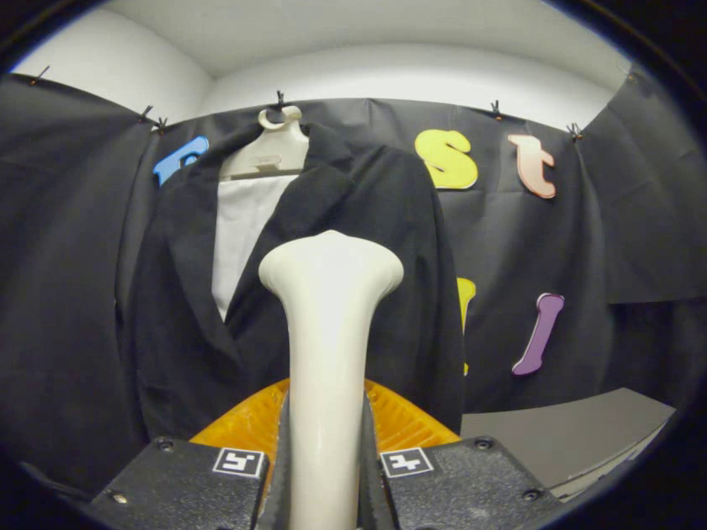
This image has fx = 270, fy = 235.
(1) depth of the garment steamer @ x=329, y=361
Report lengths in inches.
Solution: about 4.4 inches
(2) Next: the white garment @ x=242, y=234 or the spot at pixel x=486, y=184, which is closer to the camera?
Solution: the white garment @ x=242, y=234
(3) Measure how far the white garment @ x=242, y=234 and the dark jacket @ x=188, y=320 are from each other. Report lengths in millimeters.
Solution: about 127 millimeters
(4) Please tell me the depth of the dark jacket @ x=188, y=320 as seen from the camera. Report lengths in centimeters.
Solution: about 25.4 centimeters
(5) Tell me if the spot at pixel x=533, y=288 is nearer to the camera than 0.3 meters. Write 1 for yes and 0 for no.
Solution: 0
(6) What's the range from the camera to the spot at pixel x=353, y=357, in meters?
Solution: about 0.117 meters
